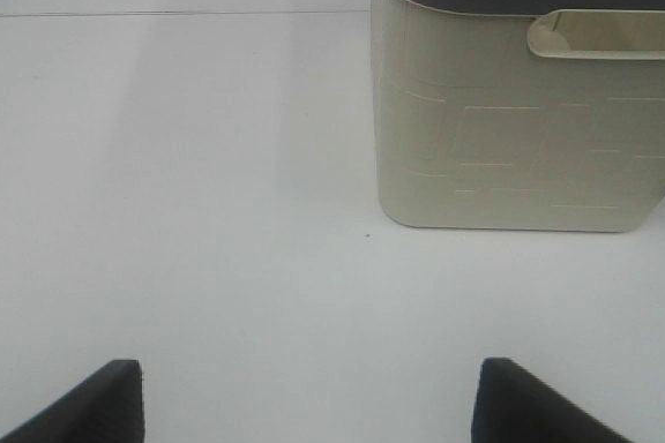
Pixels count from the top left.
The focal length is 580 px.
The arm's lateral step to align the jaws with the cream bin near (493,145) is 13.0 centimetres to the right.
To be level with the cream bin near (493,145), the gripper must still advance 28.4 centimetres.
